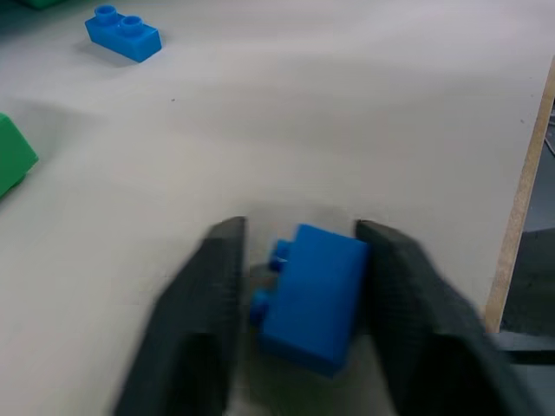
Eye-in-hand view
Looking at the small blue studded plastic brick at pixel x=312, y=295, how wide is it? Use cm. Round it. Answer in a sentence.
The physical width of the small blue studded plastic brick at pixel x=312, y=295 comes out to 2 cm.
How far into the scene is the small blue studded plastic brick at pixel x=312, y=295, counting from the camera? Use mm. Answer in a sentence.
In this image, the depth of the small blue studded plastic brick at pixel x=312, y=295 is roughly 84 mm.
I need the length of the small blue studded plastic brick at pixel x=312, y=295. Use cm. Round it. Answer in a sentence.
The longest side of the small blue studded plastic brick at pixel x=312, y=295 is approximately 3 cm.
